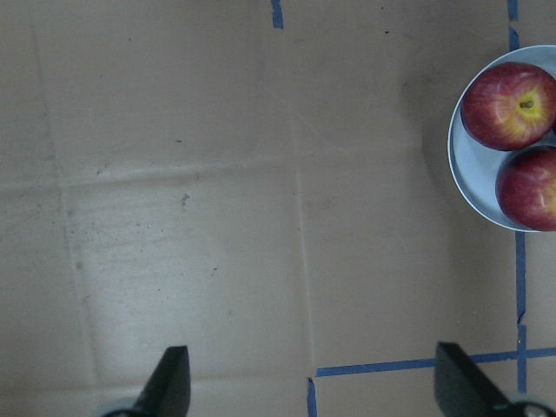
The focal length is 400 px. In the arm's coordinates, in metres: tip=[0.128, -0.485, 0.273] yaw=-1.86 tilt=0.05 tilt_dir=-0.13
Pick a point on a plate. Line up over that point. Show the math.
Plate: pixel (475, 162)
Where the gripper would land: (295, 249)
Error right in the picture ≈ 0.186 m
Error up in the picture ≈ 0.087 m
Picture right, in the arm's axes = (cos(yaw), sin(yaw)) = (cos(-1.86), sin(-1.86)) = (-0.285, -0.958)
Picture up, in the arm's axes = (-sin(yaw), cos(yaw)) = (0.958, -0.285)
Move = error right × picture right + error up × picture up = 0.186 × (-0.285, -0.958) + 0.087 × (0.958, -0.285) = (0.030, -0.203) m
Goal = tip + move = (0.128, -0.485) + (0.030, -0.203) = (0.158, -0.688) m
Distance to move = √(0.030² + (-0.203)²) = 0.205 m
Already lined up (within 0.02 m)? 0.205 ≥ 0.02, so no
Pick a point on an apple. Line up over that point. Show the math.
Apple: pixel (508, 104)
Where the gripper would land: (295, 249)
Error right in the picture ≈ 0.183 m
Error up in the picture ≈ 0.133 m
Picture right, in the arm's axes = (cos(yaw), sin(yaw)) = (cos(-1.86), sin(-1.86)) = (-0.285, -0.958)
Picture up, in the arm's axes = (-sin(yaw), cos(yaw)) = (0.958, -0.285)
Move = error right × picture right + error up × picture up = 0.183 × (-0.285, -0.958) + 0.133 × (0.958, -0.285) = (0.075, -0.213) m
Goal = tip + move = (0.128, -0.485) + (0.075, -0.213) = (0.203, -0.698) m
Distance to move = √(0.075² + (-0.213)²) = 0.226 m
Already lined up (within 0.02 m)? 0.226 ≥ 0.02, so no
